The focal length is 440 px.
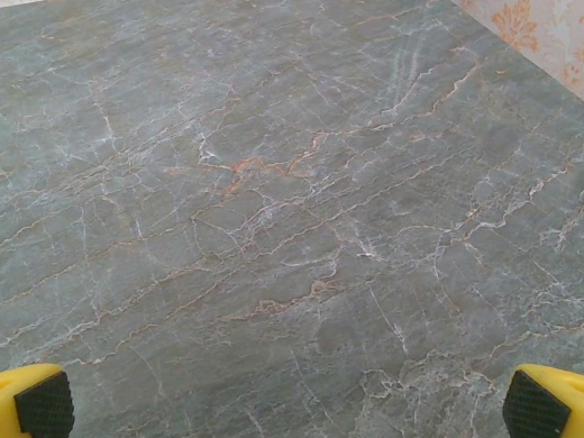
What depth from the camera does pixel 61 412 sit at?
0.293 feet

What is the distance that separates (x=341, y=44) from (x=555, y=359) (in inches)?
9.41

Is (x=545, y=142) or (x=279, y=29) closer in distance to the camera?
(x=545, y=142)

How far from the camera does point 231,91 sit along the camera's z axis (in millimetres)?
276

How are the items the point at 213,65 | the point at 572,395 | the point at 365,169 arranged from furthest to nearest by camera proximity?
the point at 213,65 → the point at 365,169 → the point at 572,395

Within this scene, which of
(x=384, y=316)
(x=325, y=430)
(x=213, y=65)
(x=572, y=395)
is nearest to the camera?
(x=572, y=395)

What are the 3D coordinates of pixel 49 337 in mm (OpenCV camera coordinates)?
(-96, 47, 171)

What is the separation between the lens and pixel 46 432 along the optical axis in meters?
0.084

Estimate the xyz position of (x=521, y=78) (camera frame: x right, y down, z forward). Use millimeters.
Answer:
(147, -90, 280)

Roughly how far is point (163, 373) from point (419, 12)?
31.6cm

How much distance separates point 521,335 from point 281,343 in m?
0.092

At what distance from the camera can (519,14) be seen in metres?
0.361

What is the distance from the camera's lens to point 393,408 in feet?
0.498

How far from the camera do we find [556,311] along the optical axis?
174 millimetres

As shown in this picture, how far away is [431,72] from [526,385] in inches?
9.49

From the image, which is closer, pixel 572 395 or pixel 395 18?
pixel 572 395

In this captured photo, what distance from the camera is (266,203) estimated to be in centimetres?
21.5

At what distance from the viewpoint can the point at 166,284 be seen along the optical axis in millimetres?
186

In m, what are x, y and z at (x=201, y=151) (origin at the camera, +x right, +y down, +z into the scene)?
(-0.050, -0.037, 0.240)

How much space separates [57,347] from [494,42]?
32.4cm

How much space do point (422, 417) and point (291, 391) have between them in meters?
0.046

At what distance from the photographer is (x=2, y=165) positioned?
23.6 cm

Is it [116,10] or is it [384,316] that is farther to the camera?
[116,10]
